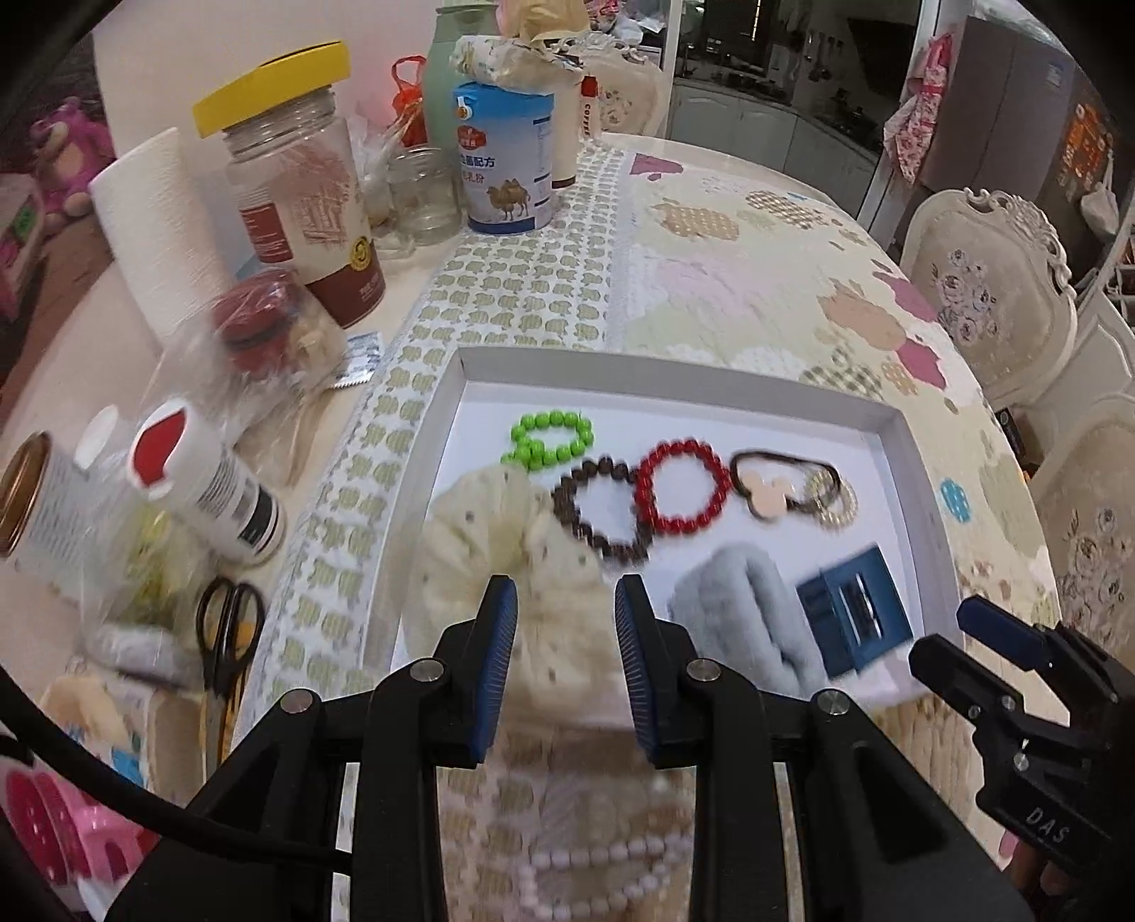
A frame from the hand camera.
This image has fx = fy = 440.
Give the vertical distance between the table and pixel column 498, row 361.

Relative to the table, the height of pixel column 498, row 361 is 21 mm.

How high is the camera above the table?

The lens's height over the table is 223 mm.

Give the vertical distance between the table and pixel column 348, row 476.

Measured up from the table, pixel column 348, row 476 is at 0 mm.

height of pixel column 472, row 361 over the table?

Pixel column 472, row 361 is 20 mm above the table.

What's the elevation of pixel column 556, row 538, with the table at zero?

Relative to the table, the height of pixel column 556, row 538 is 33 mm.

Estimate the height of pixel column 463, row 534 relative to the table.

Pixel column 463, row 534 is 42 mm above the table.

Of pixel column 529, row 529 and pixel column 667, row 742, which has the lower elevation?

Of pixel column 529, row 529 and pixel column 667, row 742, pixel column 529, row 529 is lower.

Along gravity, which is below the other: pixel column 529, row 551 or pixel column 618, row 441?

Of pixel column 529, row 551 and pixel column 618, row 441, pixel column 618, row 441 is lower.

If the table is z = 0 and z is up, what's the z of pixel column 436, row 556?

Measured up from the table, pixel column 436, row 556 is at 39 mm.

